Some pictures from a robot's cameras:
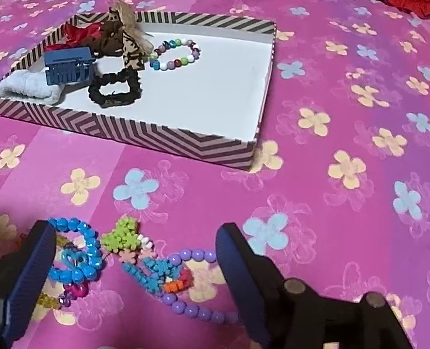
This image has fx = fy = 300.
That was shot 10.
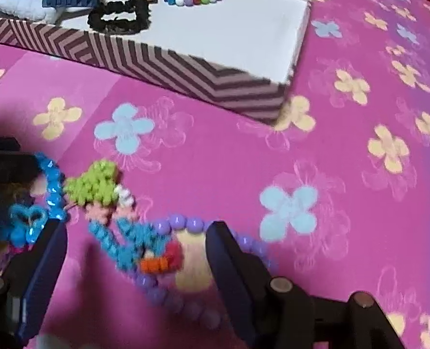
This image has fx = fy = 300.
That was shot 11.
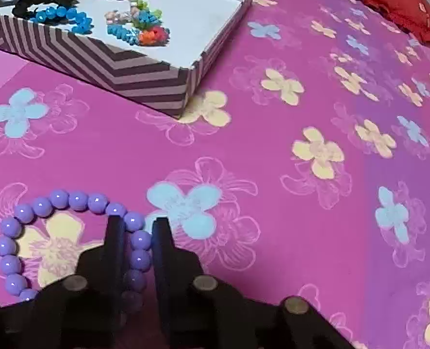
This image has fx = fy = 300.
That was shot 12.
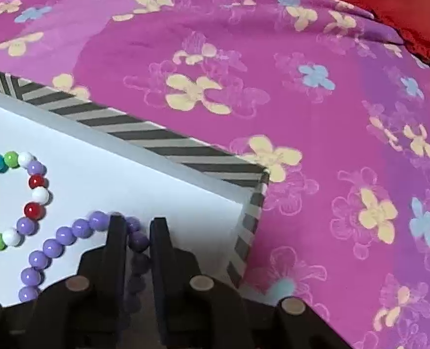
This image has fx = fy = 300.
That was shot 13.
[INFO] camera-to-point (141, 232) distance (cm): 13.8
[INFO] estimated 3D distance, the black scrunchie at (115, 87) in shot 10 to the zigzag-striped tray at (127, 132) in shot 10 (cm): 10.6
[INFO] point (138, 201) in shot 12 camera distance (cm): 13.7
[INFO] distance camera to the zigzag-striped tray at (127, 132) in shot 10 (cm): 25.9
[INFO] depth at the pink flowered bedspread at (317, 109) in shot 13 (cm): 22.3
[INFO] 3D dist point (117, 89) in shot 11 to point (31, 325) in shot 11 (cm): 17.8
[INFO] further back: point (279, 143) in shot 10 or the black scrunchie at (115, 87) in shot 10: black scrunchie at (115, 87) in shot 10
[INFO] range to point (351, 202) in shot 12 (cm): 17.3
